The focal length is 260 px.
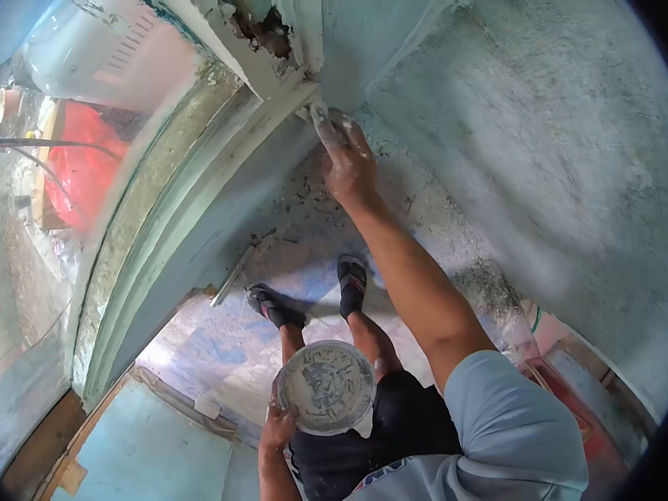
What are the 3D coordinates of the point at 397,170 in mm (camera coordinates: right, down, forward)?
(247, -300, 924)

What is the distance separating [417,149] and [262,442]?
968mm

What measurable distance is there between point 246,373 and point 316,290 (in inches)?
23.97

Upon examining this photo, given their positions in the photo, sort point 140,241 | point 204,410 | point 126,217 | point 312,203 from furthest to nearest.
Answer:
point 204,410, point 312,203, point 140,241, point 126,217

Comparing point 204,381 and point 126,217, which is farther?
point 204,381

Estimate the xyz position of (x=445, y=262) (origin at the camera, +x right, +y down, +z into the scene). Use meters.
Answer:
(0.484, 0.054, 1.040)

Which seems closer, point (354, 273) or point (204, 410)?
point (354, 273)

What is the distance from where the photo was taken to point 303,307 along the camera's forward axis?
1.05 meters

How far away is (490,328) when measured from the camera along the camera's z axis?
1.16m

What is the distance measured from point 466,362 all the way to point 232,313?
103.1 centimetres

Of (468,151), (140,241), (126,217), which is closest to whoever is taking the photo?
(126,217)

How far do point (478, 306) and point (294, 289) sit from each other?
0.88 meters

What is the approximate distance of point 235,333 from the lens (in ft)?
3.60

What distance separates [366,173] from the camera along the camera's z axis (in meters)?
0.34

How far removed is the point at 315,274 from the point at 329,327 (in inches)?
10.16

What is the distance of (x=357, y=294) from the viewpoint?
0.99m

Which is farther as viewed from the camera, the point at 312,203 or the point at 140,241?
the point at 312,203

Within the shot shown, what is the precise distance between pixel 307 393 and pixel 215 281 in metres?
0.72

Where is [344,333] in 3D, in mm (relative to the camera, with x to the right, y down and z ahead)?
(53, 372, 1110)

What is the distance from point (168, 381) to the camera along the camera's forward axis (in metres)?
1.15

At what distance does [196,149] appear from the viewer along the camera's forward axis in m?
0.22

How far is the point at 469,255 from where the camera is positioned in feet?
3.35

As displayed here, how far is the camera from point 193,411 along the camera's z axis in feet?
3.67
